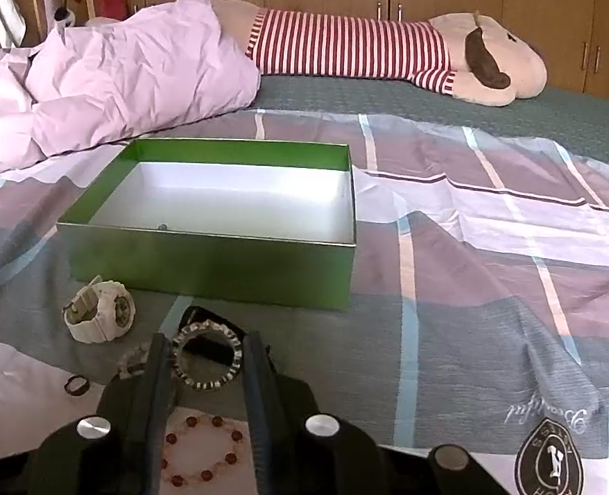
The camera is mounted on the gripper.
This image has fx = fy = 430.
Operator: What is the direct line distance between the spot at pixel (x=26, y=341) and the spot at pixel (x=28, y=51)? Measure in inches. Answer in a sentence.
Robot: The spot at pixel (x=26, y=341) and the spot at pixel (x=28, y=51) are 26.6 inches apart.
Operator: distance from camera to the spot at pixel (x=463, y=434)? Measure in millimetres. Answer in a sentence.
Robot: In this image, the depth of the spot at pixel (x=463, y=434) is roughly 280 millimetres.
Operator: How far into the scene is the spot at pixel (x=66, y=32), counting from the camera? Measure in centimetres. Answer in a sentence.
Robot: The z-distance from the camera to the spot at pixel (x=66, y=32) is 62.3 centimetres.
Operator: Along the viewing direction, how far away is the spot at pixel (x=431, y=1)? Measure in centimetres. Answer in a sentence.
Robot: The spot at pixel (x=431, y=1) appears at a camera distance of 109.9 centimetres.
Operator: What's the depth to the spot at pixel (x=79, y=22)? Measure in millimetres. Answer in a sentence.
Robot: The spot at pixel (x=79, y=22) lies at roughly 906 millimetres from the camera.
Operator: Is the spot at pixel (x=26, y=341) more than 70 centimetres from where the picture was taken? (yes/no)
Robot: no
